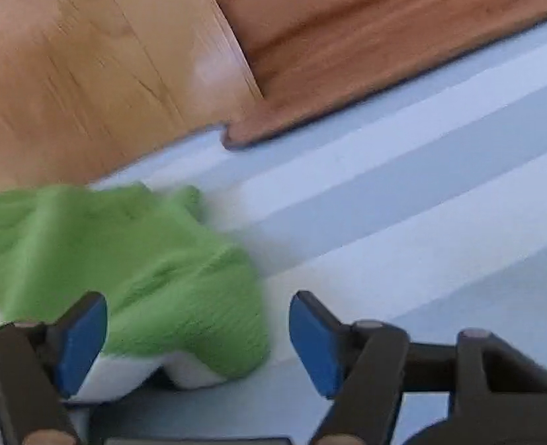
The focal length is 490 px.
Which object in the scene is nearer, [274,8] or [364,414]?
[364,414]

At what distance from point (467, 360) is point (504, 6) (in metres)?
0.40

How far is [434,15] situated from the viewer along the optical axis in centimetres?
38.6

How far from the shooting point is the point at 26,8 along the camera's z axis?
0.39 metres

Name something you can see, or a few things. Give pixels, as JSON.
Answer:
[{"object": "blue-and-white striped sheet", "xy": [504, 224]}]

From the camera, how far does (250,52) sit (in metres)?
0.41

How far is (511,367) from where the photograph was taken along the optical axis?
81 mm

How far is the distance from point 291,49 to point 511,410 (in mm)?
381

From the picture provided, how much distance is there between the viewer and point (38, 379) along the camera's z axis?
70 mm

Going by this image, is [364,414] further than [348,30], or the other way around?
[348,30]

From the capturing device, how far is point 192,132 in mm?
446

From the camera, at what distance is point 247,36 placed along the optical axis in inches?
15.75

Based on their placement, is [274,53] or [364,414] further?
[274,53]

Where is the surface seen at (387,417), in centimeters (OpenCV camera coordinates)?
(1.7, 2.8, 6.7)

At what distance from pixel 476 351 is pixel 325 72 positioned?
1.174 ft

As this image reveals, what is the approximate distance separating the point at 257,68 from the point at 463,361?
1.223 feet

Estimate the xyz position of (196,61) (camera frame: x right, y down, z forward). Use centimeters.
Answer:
(-6.6, -14.1, 41.3)

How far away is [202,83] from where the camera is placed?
42.2cm
